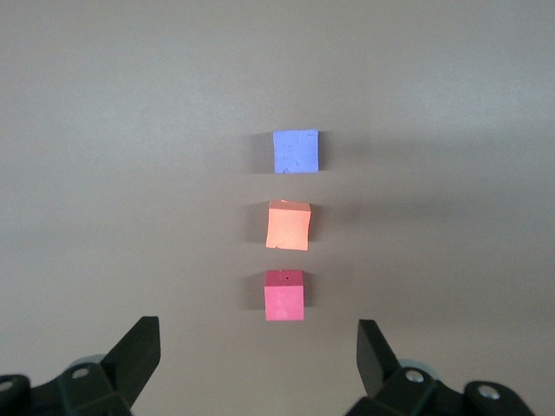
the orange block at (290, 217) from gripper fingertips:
13 inches.
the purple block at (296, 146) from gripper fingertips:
13 inches.
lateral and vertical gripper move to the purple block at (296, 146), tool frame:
Right: 1 inch; up: 5 inches.
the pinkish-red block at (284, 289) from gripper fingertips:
14 inches.
